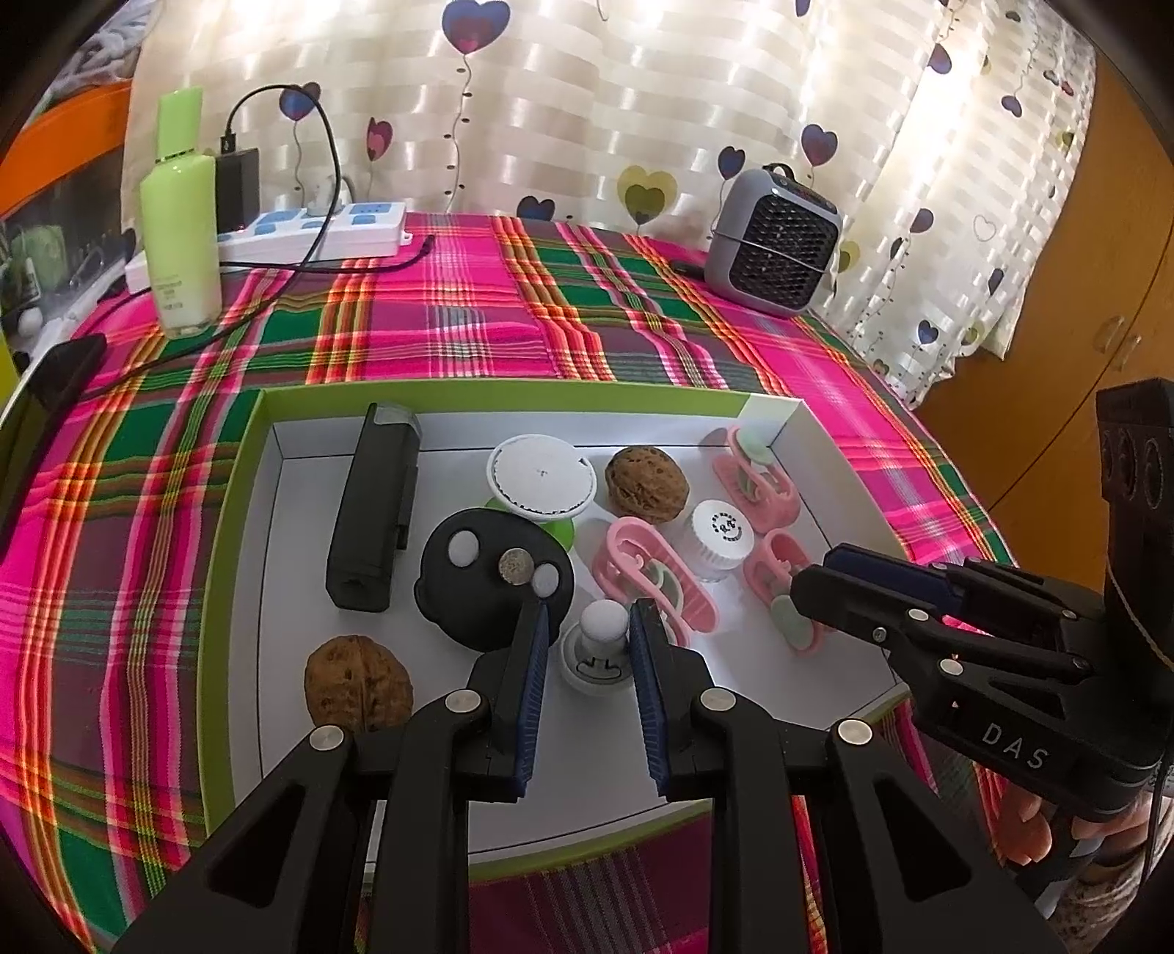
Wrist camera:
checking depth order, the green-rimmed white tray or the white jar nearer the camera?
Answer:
The green-rimmed white tray
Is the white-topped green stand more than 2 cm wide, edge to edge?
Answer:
Yes
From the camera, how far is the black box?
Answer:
Around 11.9 cm
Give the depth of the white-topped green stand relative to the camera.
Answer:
Around 13.4 cm
